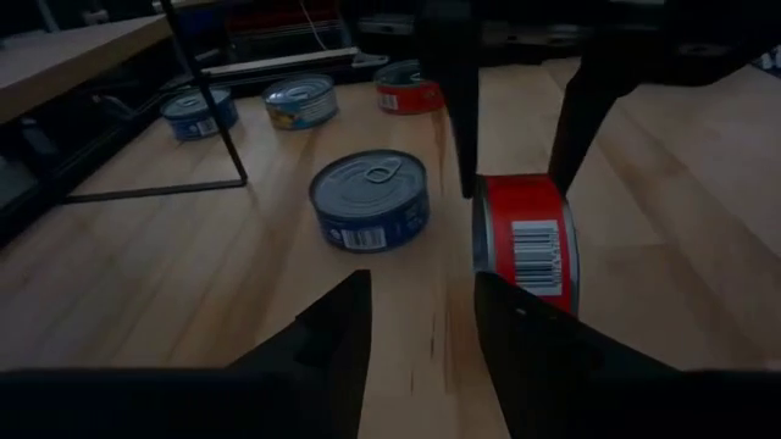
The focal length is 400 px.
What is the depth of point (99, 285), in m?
0.283
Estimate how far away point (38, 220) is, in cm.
36.7
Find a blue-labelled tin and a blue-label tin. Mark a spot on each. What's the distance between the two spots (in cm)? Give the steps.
Blue-labelled tin: pixel (367, 189), depth ~ 27.5 cm
Blue-label tin: pixel (299, 98), depth ~ 42.9 cm
Difference in the image plane ~ 14.1 cm
Depth difference = 42.9 - 27.5 = 15.4 cm
Straight-line distance = sqrt(difference in the image plane**2 + depth difference**2) = sqrt(14.1**2 + 15.4**2) = 20.9 cm
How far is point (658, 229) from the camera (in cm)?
24.8
